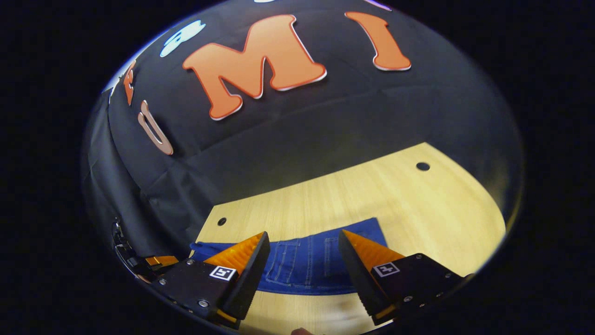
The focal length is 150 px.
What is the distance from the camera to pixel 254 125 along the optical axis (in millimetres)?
409

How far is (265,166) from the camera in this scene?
0.507m

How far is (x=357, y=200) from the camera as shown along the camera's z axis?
0.389 m

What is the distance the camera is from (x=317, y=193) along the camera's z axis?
1.580ft

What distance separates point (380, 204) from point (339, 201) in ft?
0.400

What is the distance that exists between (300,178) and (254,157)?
0.188 metres

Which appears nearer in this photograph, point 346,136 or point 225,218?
point 346,136

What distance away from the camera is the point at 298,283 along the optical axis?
0.741 feet

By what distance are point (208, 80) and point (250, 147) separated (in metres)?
0.285

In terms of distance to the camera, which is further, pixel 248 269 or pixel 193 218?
pixel 193 218

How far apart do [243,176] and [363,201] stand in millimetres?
427

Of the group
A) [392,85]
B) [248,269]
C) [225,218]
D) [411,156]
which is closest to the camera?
[248,269]

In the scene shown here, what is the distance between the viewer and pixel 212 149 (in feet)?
1.515

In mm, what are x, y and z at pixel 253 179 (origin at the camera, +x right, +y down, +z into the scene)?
(-168, 35, 548)

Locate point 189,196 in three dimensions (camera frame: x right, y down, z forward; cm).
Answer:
(-55.7, 14.8, 61.5)

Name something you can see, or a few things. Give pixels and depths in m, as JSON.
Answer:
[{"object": "jeans", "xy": [307, 264], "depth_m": 0.262}, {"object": "table", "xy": [418, 209], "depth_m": 0.269}]

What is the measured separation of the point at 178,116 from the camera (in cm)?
37.5

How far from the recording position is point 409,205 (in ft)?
0.956
